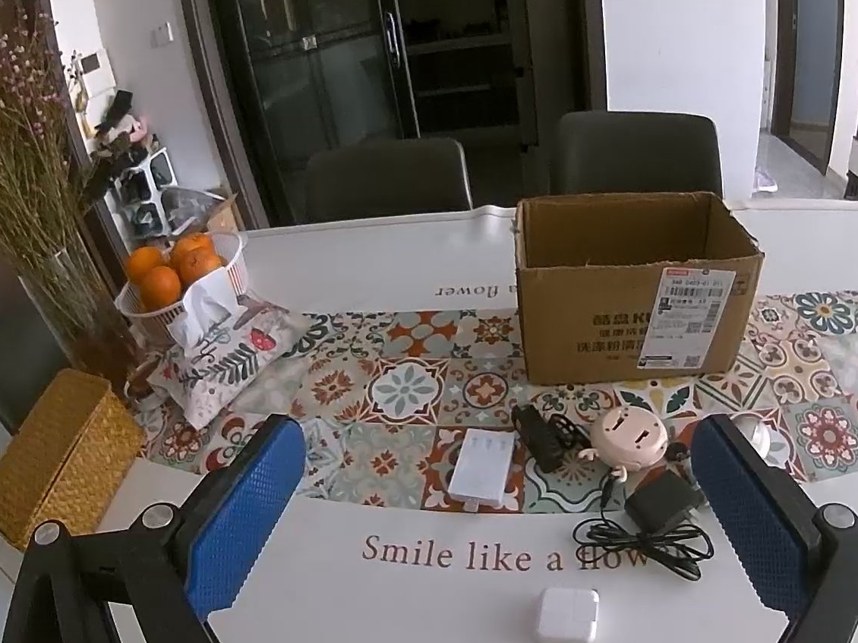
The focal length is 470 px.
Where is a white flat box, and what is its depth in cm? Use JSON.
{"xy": [481, 463], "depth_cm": 41.1}
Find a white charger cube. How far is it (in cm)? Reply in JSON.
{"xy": [568, 615], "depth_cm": 27.4}
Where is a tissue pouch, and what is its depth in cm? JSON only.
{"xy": [222, 355], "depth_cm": 50.8}
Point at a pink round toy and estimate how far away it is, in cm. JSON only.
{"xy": [629, 439], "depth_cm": 39.0}
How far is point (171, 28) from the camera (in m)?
1.364
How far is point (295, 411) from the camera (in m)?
0.501
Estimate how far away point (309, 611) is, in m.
0.306
